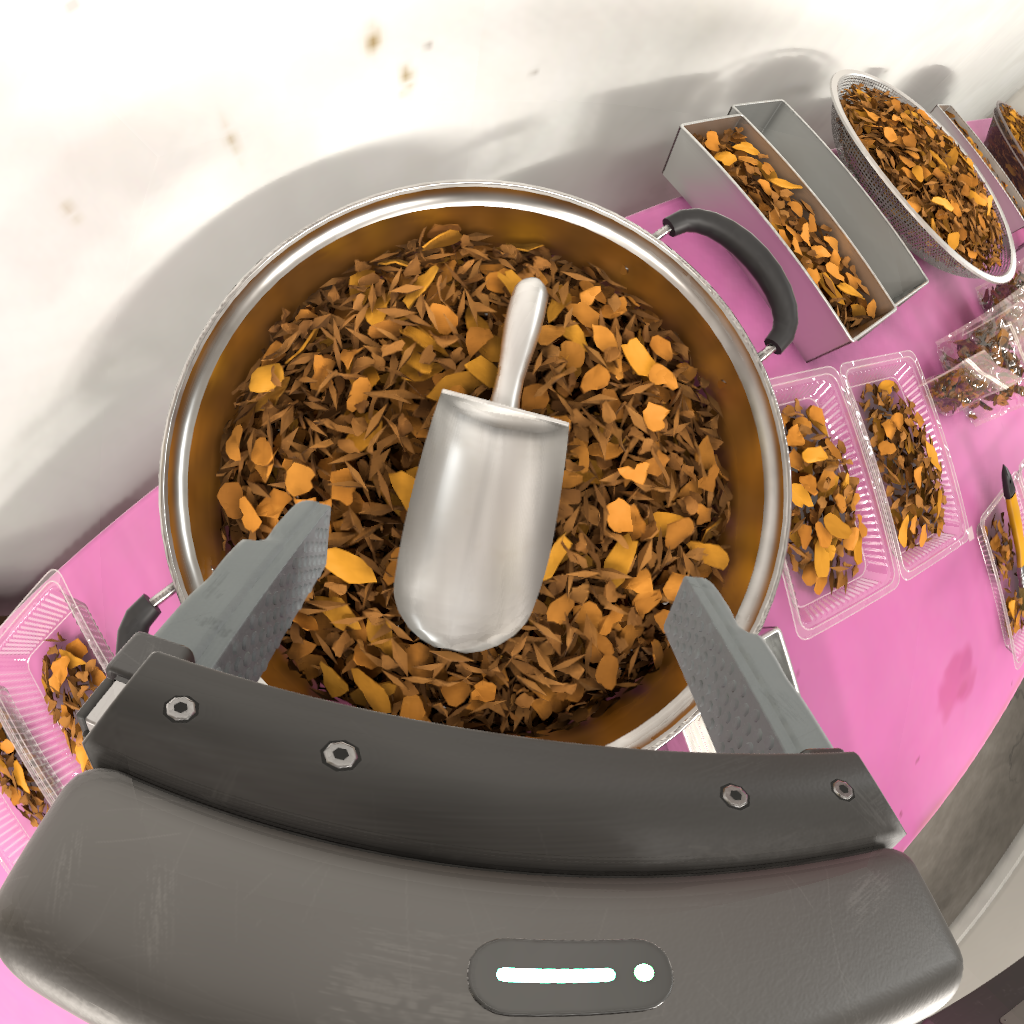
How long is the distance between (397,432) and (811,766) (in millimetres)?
263

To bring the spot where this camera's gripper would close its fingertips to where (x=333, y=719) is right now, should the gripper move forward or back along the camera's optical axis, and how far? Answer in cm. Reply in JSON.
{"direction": "back", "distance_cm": 9.4}

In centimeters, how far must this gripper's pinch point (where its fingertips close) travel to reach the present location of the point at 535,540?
12.9

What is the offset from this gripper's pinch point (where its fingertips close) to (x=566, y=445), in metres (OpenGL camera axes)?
(0.031, 0.053, -0.127)

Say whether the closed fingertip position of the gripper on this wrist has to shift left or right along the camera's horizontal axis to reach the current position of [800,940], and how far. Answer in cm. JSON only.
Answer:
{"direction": "right", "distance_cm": 3.3}

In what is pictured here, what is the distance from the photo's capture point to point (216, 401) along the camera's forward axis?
0.28 metres

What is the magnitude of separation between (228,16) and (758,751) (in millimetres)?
397

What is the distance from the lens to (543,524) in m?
0.28

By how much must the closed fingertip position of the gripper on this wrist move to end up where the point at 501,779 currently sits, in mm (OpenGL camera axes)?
(0, -14, 96)

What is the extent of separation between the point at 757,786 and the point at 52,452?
0.61 metres

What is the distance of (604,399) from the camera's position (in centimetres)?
30.8

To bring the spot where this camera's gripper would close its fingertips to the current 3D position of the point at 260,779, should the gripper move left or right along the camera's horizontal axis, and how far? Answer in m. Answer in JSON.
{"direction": "left", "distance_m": 0.025}

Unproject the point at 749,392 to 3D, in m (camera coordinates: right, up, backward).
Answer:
(0.154, 0.077, -0.311)

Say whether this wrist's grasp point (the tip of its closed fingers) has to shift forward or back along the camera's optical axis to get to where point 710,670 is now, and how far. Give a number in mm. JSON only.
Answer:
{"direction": "back", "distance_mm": 28}

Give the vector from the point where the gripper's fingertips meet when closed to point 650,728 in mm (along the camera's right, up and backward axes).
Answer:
(80, -105, -122)

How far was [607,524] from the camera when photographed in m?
0.33

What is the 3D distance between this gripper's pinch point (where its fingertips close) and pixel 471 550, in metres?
0.14

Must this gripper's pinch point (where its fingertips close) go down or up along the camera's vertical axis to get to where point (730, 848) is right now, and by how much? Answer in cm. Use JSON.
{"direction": "down", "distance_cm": 2.3}

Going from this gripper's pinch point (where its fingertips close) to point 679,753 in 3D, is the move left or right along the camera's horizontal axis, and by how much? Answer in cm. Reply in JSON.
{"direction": "right", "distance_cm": 2.5}

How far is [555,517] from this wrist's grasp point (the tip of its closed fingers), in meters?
0.12
